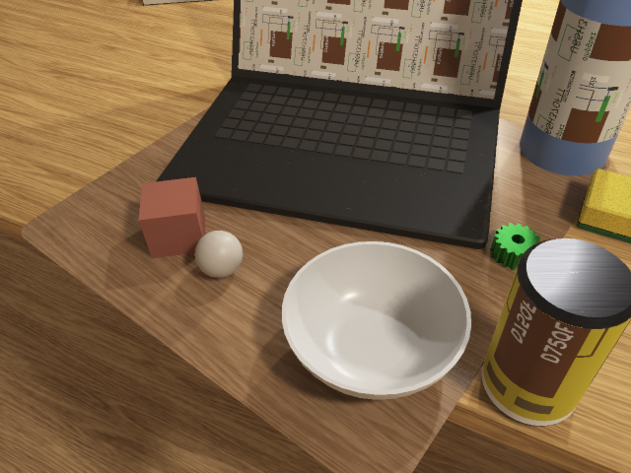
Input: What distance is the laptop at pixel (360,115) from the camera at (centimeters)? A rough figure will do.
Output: 63 cm
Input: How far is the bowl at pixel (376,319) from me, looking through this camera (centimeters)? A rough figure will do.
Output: 44 cm
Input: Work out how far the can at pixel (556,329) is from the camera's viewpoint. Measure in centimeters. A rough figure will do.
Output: 31 cm
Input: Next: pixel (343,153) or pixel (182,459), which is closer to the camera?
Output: Pixel (343,153)
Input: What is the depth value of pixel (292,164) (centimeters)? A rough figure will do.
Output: 57 cm
